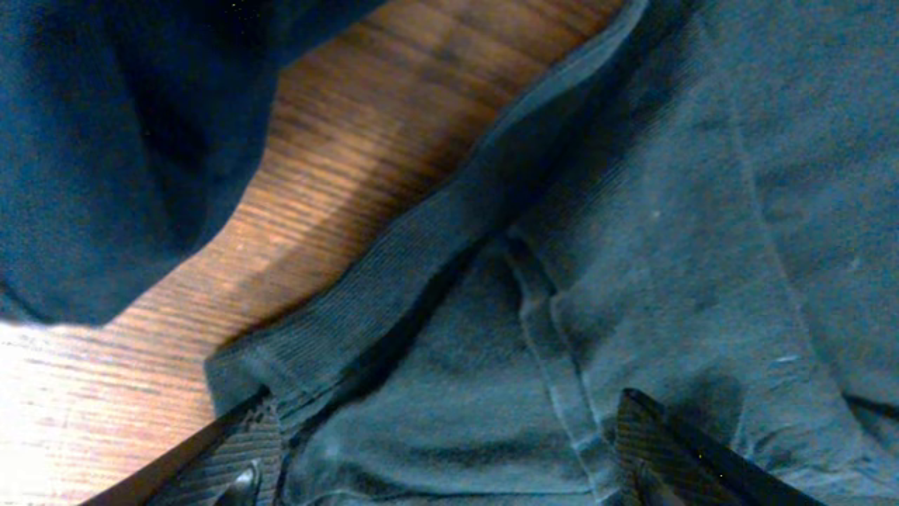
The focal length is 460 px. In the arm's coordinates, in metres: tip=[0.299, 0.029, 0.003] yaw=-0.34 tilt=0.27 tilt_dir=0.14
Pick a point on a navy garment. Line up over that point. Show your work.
Navy garment: pixel (138, 79)
Spot straight below the gripper: (433, 378)
Offset right in the picture ≈ -0.036 m
Offset up in the picture ≈ 0.064 m
Picture right, in the arm's axes = (cos(yaw), sin(yaw)) = (cos(-0.34), sin(-0.34)) = (0.943, -0.333)
Picture up, in the arm's axes = (-sin(yaw), cos(yaw)) = (0.333, 0.943)
Move = offset right × picture right + offset up × picture up = -0.036 × (0.943, -0.333) + 0.064 × (0.333, 0.943) = (-0.013, 0.072) m
New position = tip + move = (0.299, 0.029) + (-0.013, 0.072) = (0.286, 0.101) m
Length of the move = √((-0.013)² + 0.072²) = 0.073 m
Lined up before moving (within 0.02 m)? 0.073 ≥ 0.02, so no
